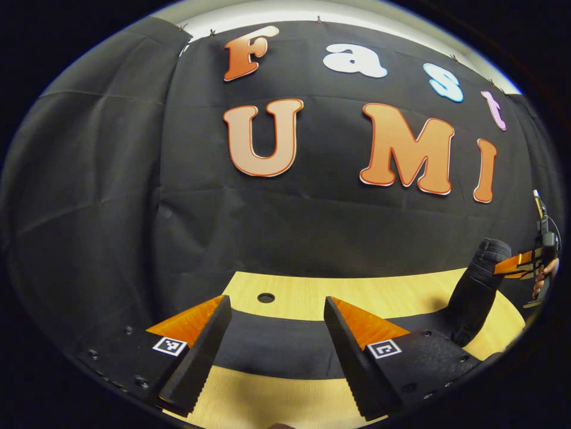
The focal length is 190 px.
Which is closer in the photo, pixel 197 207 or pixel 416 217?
pixel 416 217

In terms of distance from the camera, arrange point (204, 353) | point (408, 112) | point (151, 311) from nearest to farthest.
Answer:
point (204, 353) → point (408, 112) → point (151, 311)

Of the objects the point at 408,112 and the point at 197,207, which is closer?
the point at 408,112

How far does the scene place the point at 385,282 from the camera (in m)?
0.621

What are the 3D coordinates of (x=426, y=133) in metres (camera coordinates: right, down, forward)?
(0.439, -0.287, 0.416)

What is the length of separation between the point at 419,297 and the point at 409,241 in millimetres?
241

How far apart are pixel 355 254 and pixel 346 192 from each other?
0.256 metres

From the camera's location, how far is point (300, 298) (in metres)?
0.548

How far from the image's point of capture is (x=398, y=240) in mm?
579

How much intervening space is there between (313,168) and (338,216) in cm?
20.2

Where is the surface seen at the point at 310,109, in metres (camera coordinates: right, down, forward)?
(0.084, -0.394, 0.538)

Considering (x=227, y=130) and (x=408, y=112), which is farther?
(x=227, y=130)

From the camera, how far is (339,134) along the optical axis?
546 millimetres

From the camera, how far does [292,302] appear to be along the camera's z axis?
0.526 m

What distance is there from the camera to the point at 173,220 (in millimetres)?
693

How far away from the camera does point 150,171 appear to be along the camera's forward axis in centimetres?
57.6

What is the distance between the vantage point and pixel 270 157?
0.632 meters

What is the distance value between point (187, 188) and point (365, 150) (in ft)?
2.167

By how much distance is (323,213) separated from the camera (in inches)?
25.16

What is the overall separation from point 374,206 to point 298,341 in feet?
1.655

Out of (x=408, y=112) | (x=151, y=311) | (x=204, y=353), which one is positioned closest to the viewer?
(x=204, y=353)

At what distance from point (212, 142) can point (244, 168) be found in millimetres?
180

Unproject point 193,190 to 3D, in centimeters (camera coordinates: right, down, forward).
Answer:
(-36.1, -10.6, 67.8)
